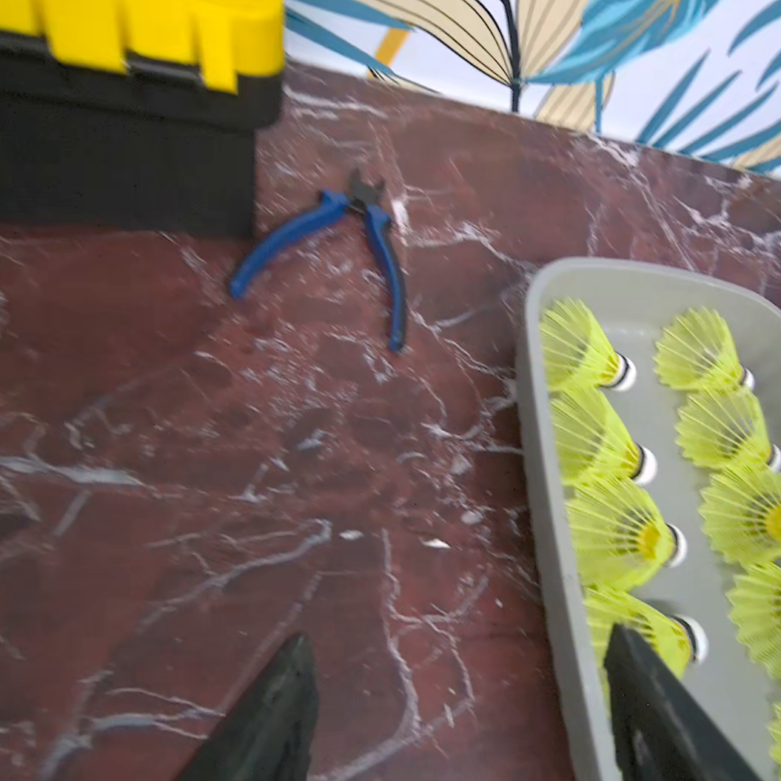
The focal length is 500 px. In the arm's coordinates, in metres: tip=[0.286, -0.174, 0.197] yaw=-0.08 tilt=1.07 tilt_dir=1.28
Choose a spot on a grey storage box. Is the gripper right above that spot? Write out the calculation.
Grey storage box: at (529, 403)
Going straight down, the gripper lands at: (325, 684)
Gap right in the image ~ 0.099 m
Gap up in the image ~ 0.139 m
Image right, in the arm's axes = (cos(yaw), sin(yaw)) = (cos(-0.08), sin(-0.08)) = (0.997, -0.080)
Image up, in the arm's axes = (-sin(yaw), cos(yaw)) = (0.080, 0.997)
Move = gap right * image right + gap up * image up = 0.099 * (0.997, -0.080) + 0.139 * (0.080, 0.997) = (0.110, 0.131) m
Goal = tip + move = (0.286, -0.174) + (0.110, 0.131) = (0.396, -0.043) m
Length of the move = sqrt(0.110**2 + 0.131**2) = 0.171 m
Lined up (within 0.02 m)? 0.171 >= 0.02, so no
